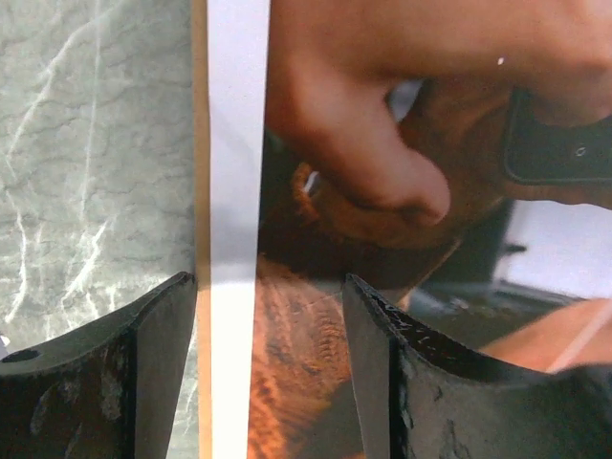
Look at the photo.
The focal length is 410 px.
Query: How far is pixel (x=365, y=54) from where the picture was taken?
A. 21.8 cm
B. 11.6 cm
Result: B. 11.6 cm
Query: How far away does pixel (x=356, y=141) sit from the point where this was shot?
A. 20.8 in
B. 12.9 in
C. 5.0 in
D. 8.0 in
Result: C. 5.0 in
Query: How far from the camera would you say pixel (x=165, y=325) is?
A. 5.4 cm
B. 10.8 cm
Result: B. 10.8 cm
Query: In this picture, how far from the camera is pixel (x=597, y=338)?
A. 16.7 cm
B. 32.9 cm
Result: A. 16.7 cm
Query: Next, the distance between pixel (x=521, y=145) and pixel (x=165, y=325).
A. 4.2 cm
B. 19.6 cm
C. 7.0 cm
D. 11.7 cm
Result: D. 11.7 cm
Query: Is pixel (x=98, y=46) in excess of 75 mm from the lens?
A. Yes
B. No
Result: A. Yes
